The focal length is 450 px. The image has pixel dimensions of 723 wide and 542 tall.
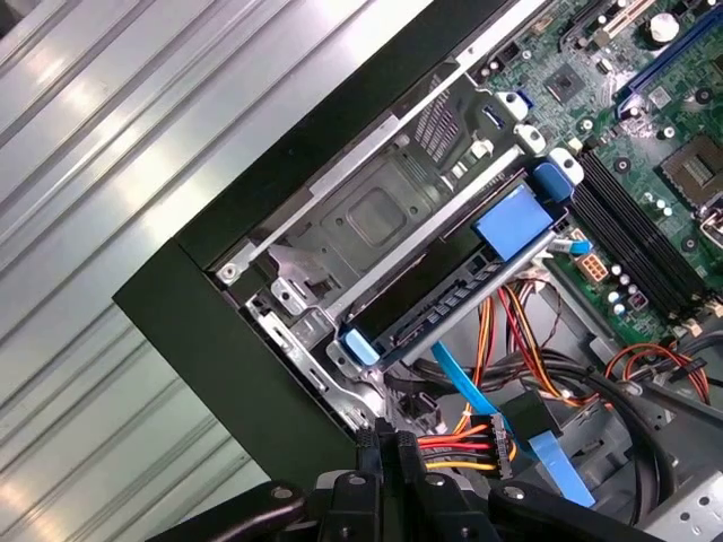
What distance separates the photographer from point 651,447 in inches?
9.71

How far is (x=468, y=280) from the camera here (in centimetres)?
19.4

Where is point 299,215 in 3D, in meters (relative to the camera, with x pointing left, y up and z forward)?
(0.025, 0.025, 0.181)

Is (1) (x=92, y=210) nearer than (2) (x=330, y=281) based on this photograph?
No

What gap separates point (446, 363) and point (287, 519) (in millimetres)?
158

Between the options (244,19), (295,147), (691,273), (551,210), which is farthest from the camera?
(244,19)

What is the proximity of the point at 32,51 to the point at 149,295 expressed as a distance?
12.24 inches

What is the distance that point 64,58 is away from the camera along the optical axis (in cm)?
35.2

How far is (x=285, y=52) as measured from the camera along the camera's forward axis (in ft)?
1.146

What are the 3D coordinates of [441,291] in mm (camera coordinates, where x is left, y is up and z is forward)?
(-35, -6, 194)

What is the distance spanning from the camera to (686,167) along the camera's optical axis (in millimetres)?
323

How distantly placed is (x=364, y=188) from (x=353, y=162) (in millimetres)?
167

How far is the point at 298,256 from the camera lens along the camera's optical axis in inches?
10.36

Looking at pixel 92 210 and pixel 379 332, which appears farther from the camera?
pixel 92 210

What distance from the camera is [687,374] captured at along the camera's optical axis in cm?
28.8

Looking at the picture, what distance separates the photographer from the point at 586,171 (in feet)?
1.054

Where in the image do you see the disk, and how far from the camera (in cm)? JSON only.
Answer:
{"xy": [437, 303], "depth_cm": 19.5}

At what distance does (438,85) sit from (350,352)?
0.380ft
